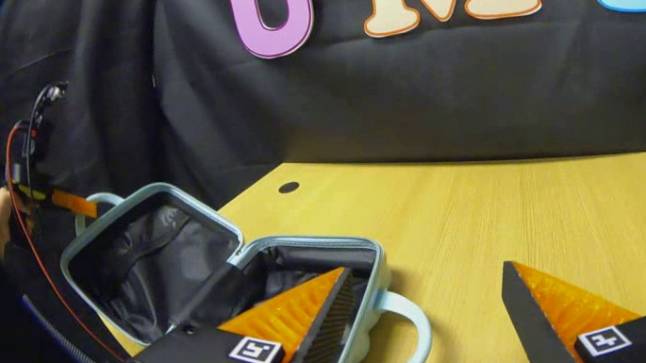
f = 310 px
Input: Is the surface at <309, 315> farther from the camera than the surface at <427, 100>?
Output: no
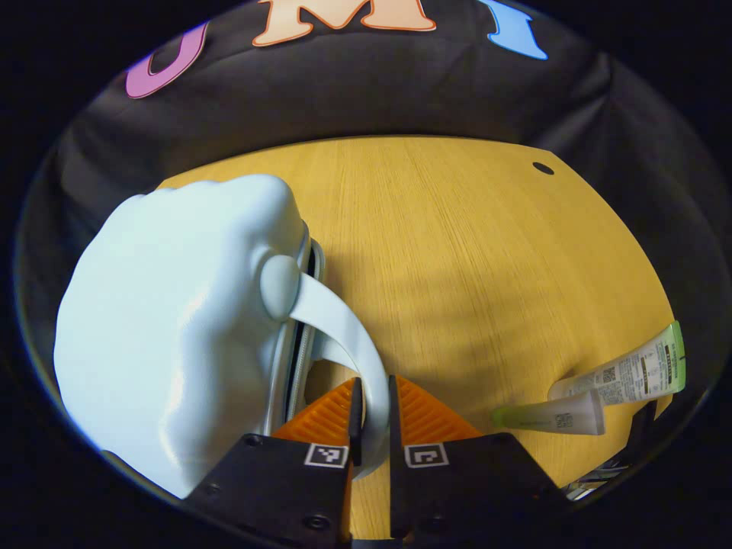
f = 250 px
Input: Is the surface at <401, 305> farther from the camera than the surface at <442, 356>?
Output: yes
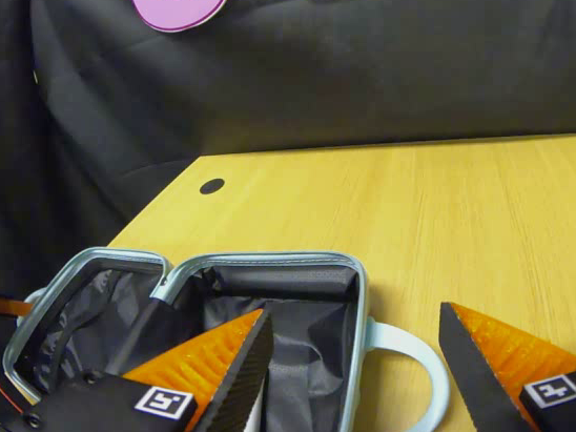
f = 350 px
Input: Is the surface at <164, 229> farther from the camera than the surface at <248, 358>?
Output: yes
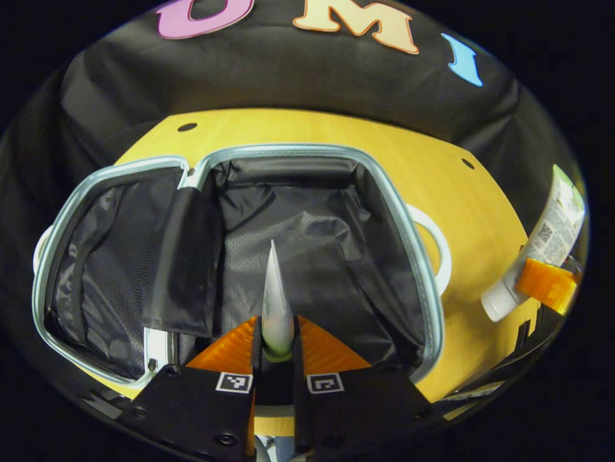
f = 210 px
Input: Is the surface at <209, 191> farther from the camera than the surface at <336, 168>?
Output: no
